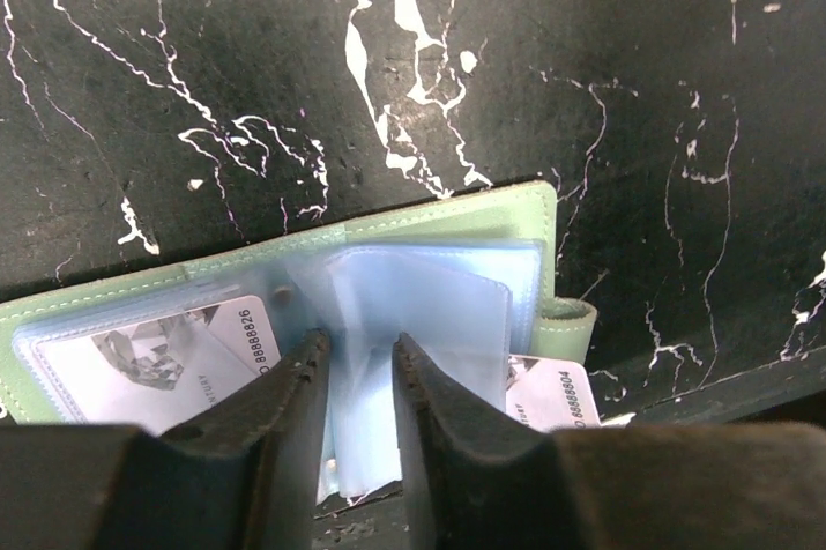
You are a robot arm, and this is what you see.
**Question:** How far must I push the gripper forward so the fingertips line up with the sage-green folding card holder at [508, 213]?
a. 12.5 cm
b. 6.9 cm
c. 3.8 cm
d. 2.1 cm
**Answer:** d

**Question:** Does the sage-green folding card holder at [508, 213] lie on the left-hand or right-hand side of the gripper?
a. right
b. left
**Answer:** a

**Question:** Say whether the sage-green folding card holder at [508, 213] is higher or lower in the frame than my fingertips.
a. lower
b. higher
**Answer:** b

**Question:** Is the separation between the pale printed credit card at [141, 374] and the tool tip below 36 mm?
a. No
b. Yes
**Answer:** a

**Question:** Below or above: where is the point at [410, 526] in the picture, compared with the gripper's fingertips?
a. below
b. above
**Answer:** a

